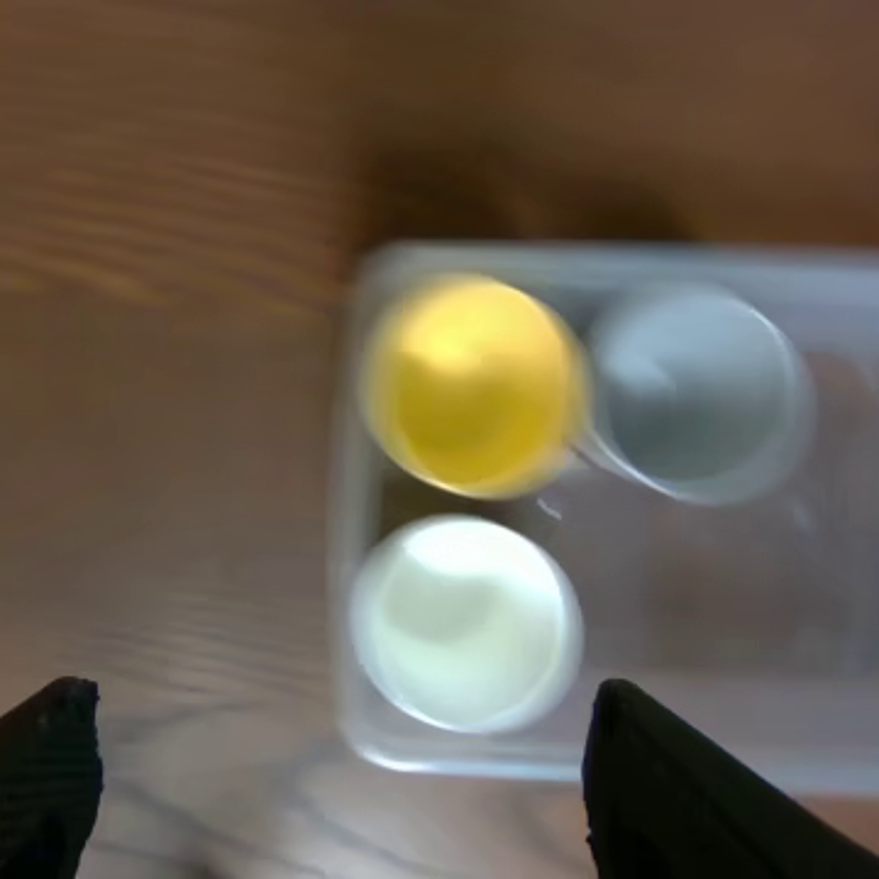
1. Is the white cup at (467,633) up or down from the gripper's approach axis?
down
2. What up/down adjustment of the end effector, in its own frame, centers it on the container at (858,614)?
down by 16.8 cm
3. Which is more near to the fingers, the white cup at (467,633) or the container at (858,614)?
the white cup
